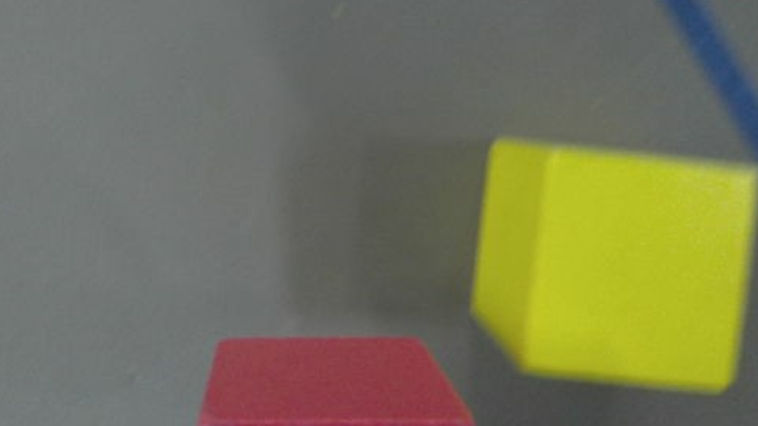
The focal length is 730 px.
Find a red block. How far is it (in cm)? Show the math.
Position in the image: (335, 406)
Endpoints: (202, 407), (465, 407)
Apparent span = 465 - 202 = 263 px
True span: about 5.1 cm
Depth = focal length * true span / apparent span = 730 * 5.1 / 263 = 14.2 cm
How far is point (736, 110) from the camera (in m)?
0.222
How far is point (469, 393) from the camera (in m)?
0.224
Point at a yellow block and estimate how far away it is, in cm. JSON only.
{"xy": [619, 262], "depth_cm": 16.9}
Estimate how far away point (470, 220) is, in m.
0.223
